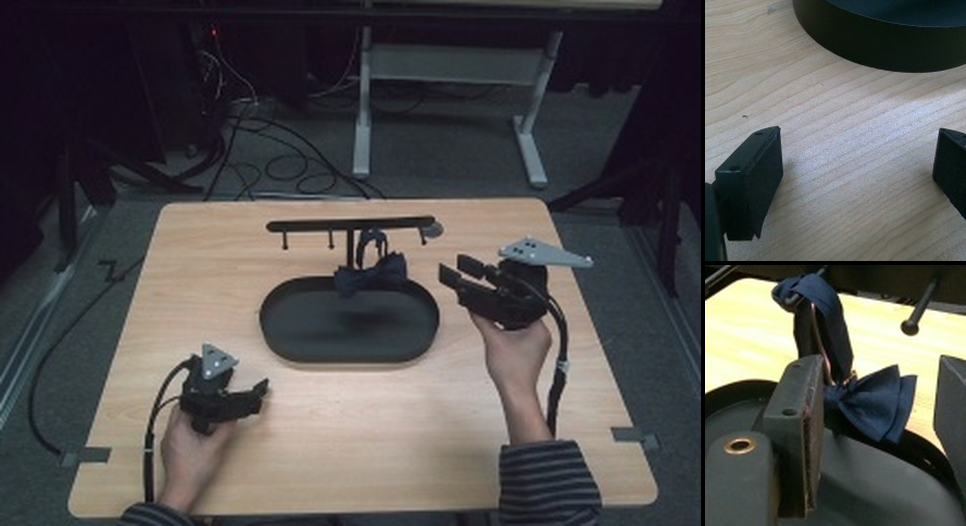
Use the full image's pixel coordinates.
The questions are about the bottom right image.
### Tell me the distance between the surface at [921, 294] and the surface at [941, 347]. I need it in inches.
approximately 9.6 in

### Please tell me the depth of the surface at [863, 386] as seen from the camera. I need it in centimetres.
approximately 26.0 cm

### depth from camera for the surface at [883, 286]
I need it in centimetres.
approximately 20.4 cm

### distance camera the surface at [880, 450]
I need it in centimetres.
approximately 33.6 cm

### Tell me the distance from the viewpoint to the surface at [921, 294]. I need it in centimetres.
approximately 19.6 cm

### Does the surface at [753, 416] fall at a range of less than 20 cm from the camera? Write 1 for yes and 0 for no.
0

